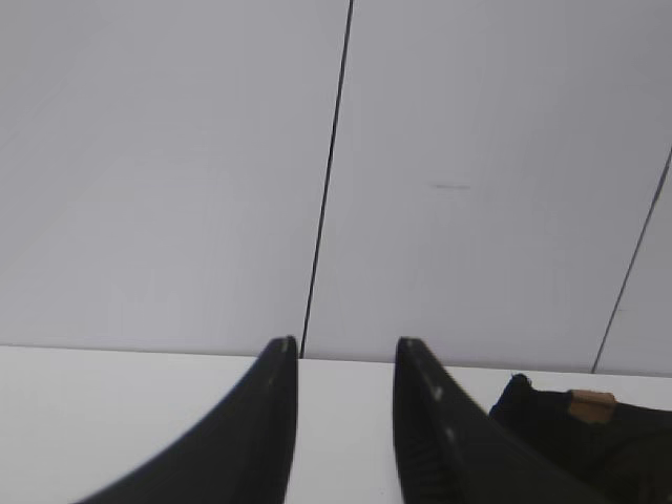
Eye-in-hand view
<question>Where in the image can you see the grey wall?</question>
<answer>[168, 169]</answer>
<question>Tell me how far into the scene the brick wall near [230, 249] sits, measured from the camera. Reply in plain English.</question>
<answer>I can't answer that: there isn't a brick wall in the photo.</answer>
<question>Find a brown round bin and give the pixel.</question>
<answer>I can't see the brown round bin here.</answer>
